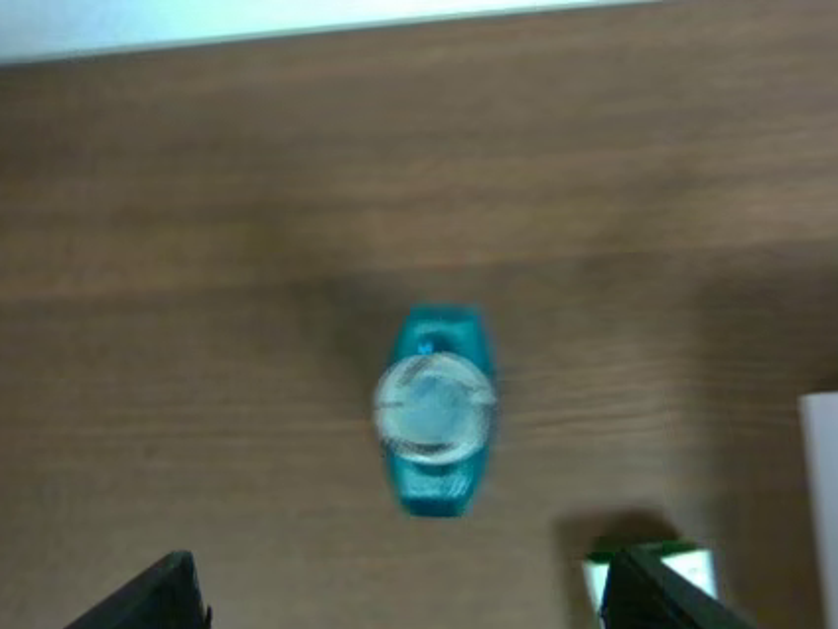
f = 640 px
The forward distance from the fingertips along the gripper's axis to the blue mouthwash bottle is 8.5 centimeters.
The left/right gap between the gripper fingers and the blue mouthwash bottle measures 0.7 centimeters to the right.
